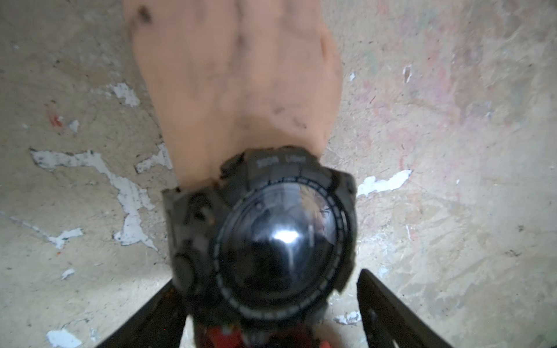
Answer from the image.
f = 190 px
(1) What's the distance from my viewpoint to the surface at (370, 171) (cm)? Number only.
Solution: 13.2
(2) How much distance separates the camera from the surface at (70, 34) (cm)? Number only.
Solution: 9.4
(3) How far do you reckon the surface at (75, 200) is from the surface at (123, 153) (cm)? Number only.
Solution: 3.5
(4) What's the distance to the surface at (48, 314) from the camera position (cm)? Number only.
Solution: 11.1
